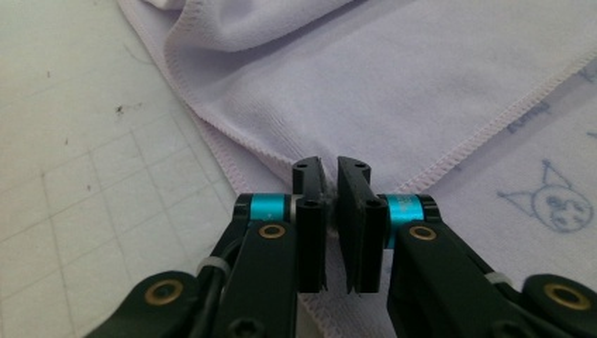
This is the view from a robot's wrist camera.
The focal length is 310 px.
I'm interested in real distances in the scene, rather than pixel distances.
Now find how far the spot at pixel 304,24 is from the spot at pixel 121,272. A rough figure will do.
14 cm.
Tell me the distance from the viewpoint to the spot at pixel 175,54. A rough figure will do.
13 cm.
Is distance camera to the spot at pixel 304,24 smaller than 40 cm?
Yes.
